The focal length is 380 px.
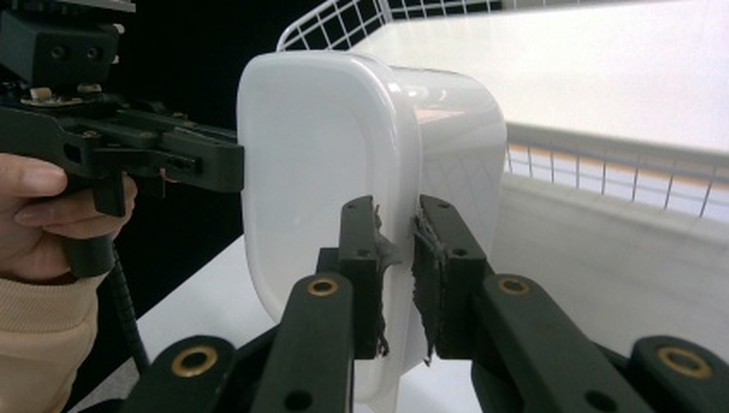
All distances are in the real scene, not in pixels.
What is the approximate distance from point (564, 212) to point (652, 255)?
85mm

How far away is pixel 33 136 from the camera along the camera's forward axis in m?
0.17

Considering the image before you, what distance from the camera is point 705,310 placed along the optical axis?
10.76 inches

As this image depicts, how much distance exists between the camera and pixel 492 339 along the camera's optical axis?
0.07 meters

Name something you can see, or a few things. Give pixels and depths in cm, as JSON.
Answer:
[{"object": "tub", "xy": [327, 155], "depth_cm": 15.7}]

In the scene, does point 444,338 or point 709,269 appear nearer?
point 444,338

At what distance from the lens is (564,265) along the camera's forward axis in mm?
340

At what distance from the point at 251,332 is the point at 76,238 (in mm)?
259

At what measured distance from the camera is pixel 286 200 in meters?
0.18

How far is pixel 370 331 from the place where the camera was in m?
0.08

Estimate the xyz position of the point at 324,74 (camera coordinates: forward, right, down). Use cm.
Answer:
(13.6, -1.4, -4.8)

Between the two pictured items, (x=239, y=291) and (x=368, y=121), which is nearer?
(x=368, y=121)

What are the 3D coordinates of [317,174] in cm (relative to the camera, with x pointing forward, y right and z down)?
(16.7, -2.1, -1.4)

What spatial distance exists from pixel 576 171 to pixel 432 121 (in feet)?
1.14

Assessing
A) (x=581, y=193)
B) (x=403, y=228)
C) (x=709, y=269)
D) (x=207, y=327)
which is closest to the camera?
(x=403, y=228)

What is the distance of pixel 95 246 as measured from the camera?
0.738 ft

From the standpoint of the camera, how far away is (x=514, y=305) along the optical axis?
0.214 ft

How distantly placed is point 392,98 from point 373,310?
0.208ft
